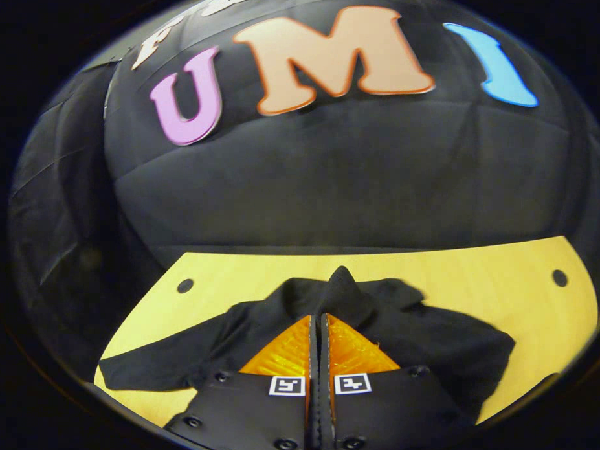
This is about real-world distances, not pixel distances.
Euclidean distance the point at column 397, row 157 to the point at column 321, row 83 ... 0.217 metres.
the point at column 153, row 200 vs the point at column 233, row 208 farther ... The point at column 153, row 200.
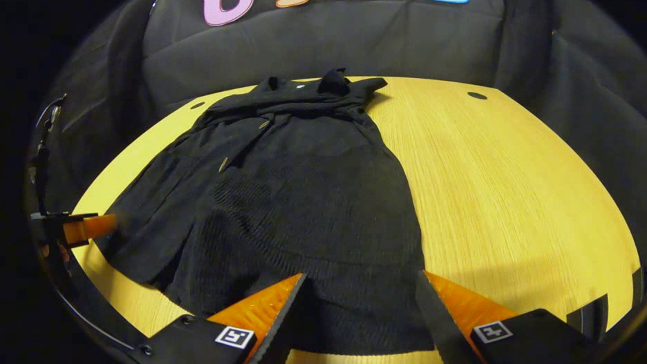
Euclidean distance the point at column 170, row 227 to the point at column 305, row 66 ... 0.689 metres.
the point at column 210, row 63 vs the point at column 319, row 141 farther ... The point at column 210, row 63.
